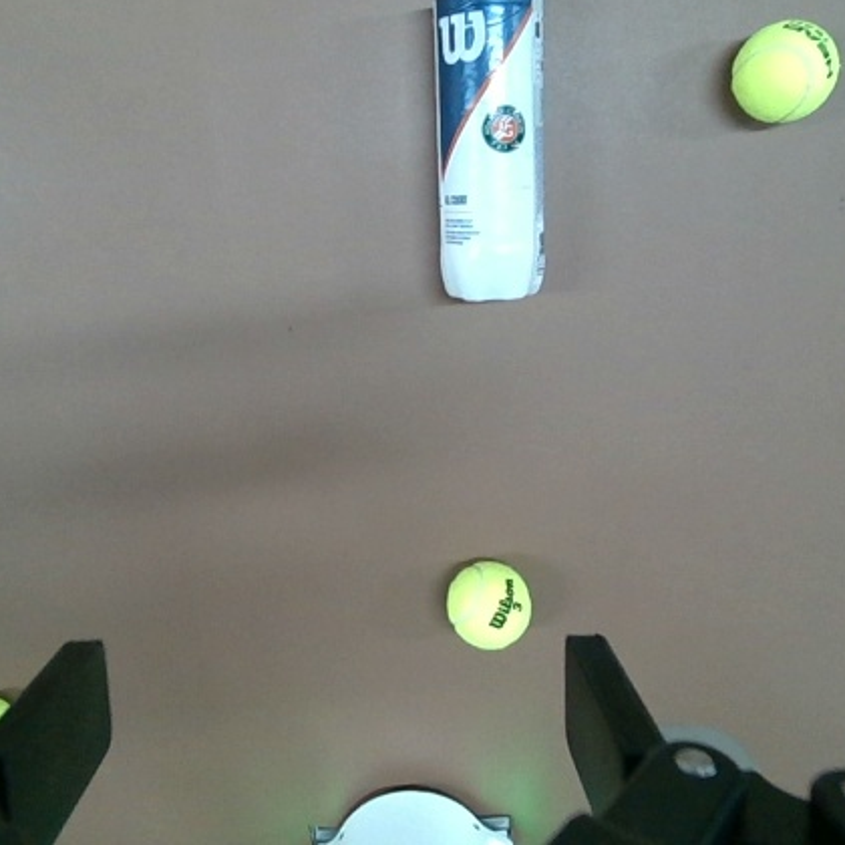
Question: If the end effector wanted to touch the can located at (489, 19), how should it shift along each of its own axes (cm)? Count right and up and forward as positive.
Answer: +7.9, +24.1, +36.2

